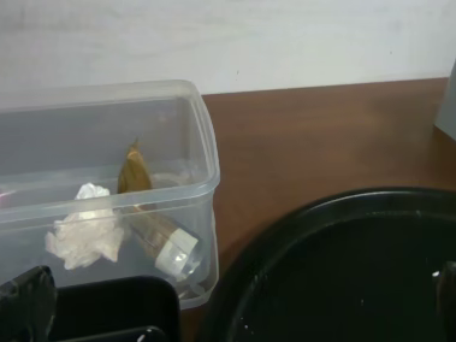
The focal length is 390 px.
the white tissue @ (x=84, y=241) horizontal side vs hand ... left
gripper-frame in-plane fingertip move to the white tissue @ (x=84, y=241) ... 10.0 cm left, 8.4 cm down
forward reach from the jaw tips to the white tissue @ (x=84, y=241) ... 11.8 cm
